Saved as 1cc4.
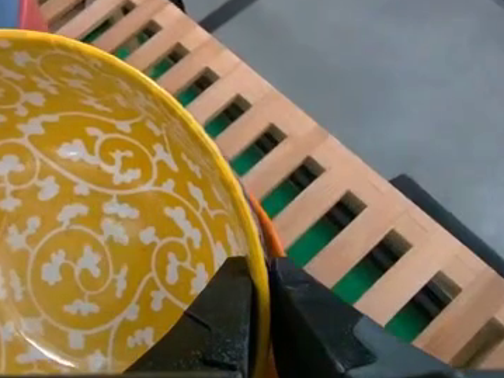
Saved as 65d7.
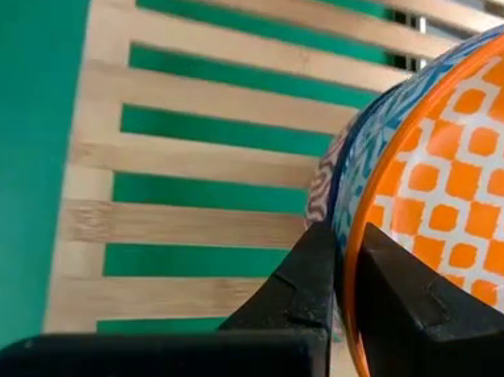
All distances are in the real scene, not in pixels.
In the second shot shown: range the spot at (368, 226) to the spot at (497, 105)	68 mm
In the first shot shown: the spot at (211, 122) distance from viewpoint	259 mm
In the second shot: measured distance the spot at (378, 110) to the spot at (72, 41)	299 mm
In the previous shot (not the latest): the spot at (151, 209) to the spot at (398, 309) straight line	118 mm
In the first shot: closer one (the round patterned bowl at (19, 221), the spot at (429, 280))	the round patterned bowl at (19, 221)
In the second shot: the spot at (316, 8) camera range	211 mm
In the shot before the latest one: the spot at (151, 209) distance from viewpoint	146 mm
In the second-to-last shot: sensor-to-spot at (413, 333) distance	202 mm
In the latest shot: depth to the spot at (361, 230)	88 mm
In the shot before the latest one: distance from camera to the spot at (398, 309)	199 mm
